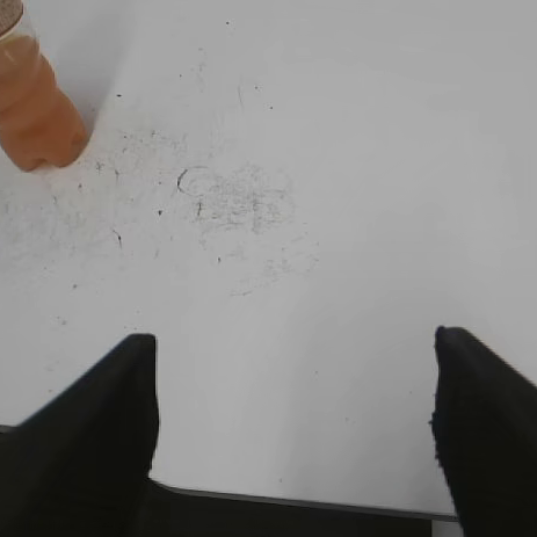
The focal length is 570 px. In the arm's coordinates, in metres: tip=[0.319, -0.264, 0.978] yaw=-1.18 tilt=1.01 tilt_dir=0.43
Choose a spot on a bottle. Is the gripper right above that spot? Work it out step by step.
Bottle: at (16, 92)
Going straight down, the gripper lands at: (318, 529)
Gap right in the image: about -0.185 m
Gap up in the image: about 0.251 m
Image right, in the arm's axes = (cos(yaw), sin(yaw)) = (cos(-1.18), sin(-1.18)) = (0.381, -0.925)
Image up, in the arm's axes = (-sin(yaw), cos(yaw)) = (0.925, 0.381)
Move = gap right * image right + gap up * image up = -0.185 * (0.381, -0.925) + 0.251 * (0.925, 0.381) = (0.162, 0.267) m
New position = tip + move = (0.319, -0.264) + (0.162, 0.267) = (0.481, 0.003) m
Length of the move = sqrt(0.162^2 + 0.267^2) = 0.312 m
Lined up (within 0.02 m)? 0.312 >= 0.02, so no
